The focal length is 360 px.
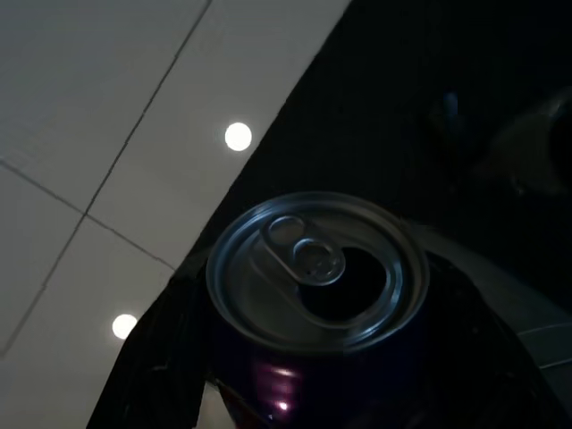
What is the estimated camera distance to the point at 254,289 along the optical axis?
0.081m

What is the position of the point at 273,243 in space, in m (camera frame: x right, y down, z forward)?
(-0.003, 0.007, 0.085)

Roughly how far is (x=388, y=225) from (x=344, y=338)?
0.106 ft

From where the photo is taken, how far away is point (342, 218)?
94 millimetres

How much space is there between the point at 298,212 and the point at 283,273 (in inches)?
0.73

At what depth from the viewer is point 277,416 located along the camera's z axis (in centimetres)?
7.4

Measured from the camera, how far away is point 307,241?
85mm

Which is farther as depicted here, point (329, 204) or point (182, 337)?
point (329, 204)

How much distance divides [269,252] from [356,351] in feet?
0.097

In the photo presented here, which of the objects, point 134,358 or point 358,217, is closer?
point 134,358

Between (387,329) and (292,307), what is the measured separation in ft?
0.066

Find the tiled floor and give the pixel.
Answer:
(98, 108)

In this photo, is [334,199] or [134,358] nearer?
[134,358]

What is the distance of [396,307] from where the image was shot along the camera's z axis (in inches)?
2.95

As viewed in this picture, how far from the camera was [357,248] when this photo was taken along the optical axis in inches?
3.42

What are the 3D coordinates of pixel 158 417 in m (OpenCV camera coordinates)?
(-0.023, 0.036, 0.063)

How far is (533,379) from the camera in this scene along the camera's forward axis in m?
0.061

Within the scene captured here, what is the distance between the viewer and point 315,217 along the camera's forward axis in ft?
0.311
